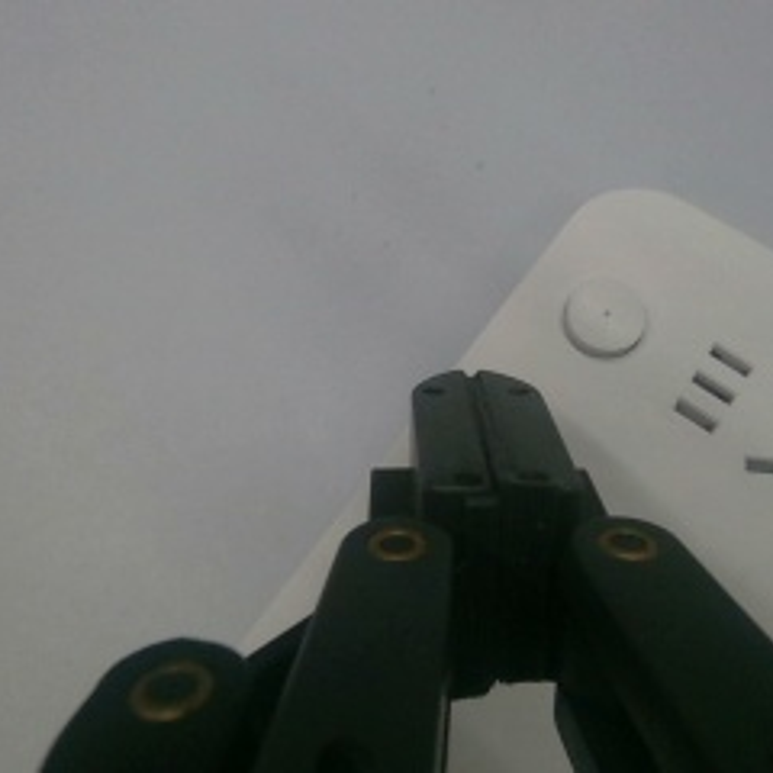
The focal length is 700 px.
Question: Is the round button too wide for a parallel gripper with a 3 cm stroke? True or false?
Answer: False.

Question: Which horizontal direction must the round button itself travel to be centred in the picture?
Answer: Left.

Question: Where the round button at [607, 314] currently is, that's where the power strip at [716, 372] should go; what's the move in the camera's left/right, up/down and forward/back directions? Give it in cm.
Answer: Left by 1.8 cm, up by 1.0 cm, forward by 0.3 cm.

